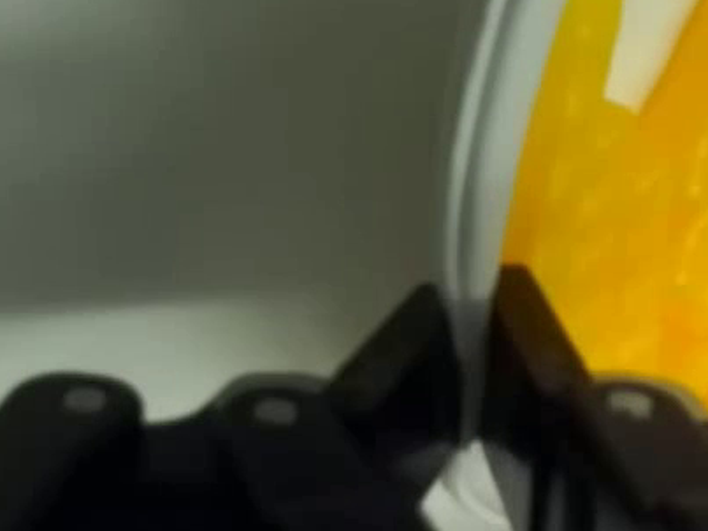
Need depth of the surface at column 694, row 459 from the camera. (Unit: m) 0.121 m or so.
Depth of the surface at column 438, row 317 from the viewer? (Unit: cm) 15.8 cm from the camera.
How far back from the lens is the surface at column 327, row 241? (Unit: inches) About 8.1 in from the camera.
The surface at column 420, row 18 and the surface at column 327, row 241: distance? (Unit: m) 0.039 m or so.
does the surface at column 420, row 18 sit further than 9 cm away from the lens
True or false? True
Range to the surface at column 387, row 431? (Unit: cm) Approximately 13.9 cm.
